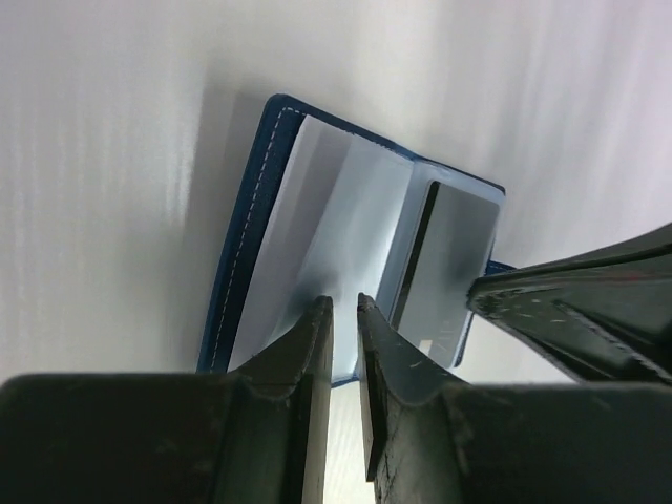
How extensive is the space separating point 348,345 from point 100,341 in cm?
9.0

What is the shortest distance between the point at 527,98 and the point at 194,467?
0.24m

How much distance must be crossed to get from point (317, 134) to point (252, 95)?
23 millimetres

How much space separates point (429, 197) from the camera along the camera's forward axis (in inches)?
6.56

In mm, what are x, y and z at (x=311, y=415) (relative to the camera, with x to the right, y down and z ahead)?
(-5, 29, 73)

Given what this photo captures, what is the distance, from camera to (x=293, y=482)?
0.07 metres

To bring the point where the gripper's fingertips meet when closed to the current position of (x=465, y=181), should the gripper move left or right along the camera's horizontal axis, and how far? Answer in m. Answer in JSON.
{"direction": "right", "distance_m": 0.054}

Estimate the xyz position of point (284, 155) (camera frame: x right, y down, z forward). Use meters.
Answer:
(-0.018, -0.030, 0.128)

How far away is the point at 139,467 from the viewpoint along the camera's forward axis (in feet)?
0.10

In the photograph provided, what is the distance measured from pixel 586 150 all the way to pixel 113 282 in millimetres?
287

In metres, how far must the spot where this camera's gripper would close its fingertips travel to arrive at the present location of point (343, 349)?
0.03

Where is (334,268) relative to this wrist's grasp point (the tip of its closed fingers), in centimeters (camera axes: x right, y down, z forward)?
(-0.4, -1.3, 0.3)

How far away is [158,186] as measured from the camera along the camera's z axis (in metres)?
0.12

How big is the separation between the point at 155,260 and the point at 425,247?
0.10m

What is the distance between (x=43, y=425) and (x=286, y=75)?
123 mm

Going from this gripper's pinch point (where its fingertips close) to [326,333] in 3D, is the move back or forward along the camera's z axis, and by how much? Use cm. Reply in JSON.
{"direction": "back", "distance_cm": 3.8}

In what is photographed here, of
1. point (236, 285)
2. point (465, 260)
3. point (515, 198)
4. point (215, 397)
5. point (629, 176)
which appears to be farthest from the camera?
point (629, 176)

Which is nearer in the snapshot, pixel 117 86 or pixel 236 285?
pixel 117 86

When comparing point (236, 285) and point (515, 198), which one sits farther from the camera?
point (515, 198)

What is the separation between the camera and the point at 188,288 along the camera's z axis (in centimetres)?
13.0

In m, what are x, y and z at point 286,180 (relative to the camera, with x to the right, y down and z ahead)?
(-0.017, -0.023, 0.130)

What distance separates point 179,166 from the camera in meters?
0.12

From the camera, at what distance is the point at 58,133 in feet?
0.33

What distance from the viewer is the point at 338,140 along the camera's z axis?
5.39 inches

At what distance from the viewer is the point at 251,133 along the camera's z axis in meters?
0.13

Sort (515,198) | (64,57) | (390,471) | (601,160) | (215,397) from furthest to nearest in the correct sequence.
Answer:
(601,160) → (515,198) → (64,57) → (390,471) → (215,397)

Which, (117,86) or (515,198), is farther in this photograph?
(515,198)
